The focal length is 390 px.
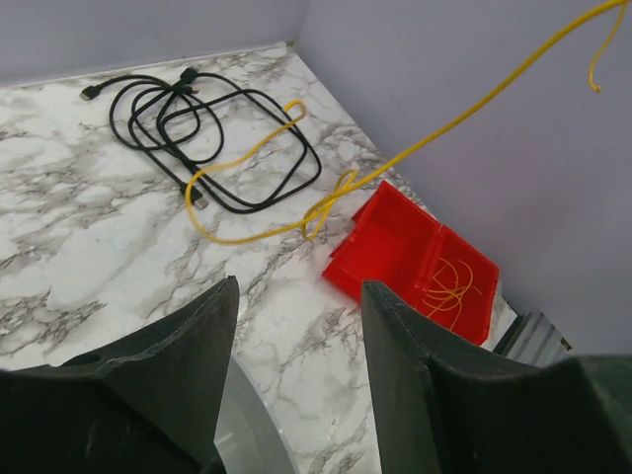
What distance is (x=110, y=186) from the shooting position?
19.79 inches

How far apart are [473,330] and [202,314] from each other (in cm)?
54.2

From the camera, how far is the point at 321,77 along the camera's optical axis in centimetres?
84.0

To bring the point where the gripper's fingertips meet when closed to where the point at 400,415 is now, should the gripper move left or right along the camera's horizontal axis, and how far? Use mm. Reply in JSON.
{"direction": "right", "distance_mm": 26}

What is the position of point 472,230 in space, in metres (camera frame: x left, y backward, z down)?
(-0.300, -0.752, -0.022)

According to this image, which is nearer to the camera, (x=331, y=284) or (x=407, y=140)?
(x=331, y=284)

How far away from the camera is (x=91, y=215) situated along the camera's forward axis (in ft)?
1.555

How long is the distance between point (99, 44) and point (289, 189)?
346 millimetres

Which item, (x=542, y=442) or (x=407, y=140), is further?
(x=407, y=140)

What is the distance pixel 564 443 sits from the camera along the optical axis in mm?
38

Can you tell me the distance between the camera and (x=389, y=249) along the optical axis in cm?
65.0

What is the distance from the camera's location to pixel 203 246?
1.699 ft

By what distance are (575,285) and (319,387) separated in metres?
0.490

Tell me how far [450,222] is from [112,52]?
0.659 m

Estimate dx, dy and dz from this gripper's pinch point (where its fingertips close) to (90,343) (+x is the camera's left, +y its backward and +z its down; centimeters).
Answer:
(23.8, -26.0, 9.0)

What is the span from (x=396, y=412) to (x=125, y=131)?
0.578 metres

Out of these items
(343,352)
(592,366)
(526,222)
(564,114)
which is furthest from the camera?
(526,222)

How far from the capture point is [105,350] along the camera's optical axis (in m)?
0.081

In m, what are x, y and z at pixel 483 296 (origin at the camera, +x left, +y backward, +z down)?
(-0.256, -0.600, 0.086)

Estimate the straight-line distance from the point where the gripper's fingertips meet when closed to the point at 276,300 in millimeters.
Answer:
382

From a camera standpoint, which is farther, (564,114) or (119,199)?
(564,114)

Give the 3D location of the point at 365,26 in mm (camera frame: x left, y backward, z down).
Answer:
(-89, -725, -407)

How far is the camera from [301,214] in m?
0.613

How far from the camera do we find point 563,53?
21.36 inches

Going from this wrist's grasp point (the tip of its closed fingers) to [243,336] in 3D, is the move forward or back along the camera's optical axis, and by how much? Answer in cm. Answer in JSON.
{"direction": "forward", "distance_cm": 33.2}

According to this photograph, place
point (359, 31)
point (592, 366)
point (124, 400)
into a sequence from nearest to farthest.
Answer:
point (592, 366) < point (124, 400) < point (359, 31)

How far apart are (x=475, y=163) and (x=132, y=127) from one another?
56.9 centimetres
